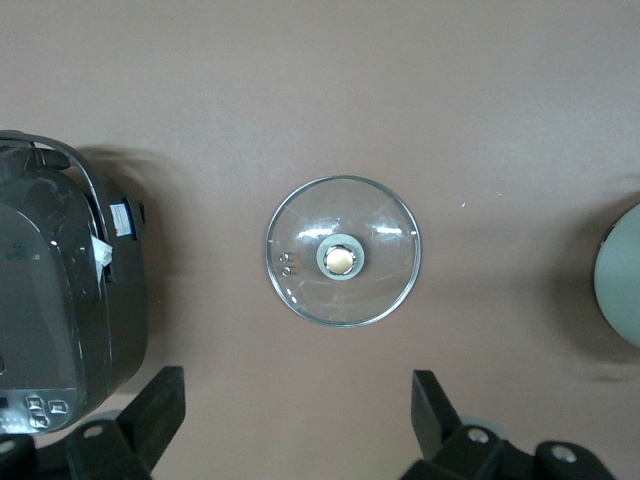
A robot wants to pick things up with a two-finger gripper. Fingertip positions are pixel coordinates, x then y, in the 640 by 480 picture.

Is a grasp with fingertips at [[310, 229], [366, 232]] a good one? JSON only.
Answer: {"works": false, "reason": "slips"}

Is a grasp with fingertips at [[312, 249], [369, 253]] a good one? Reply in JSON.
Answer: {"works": true}

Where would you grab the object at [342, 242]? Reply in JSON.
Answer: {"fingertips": [[311, 250], [370, 261]]}

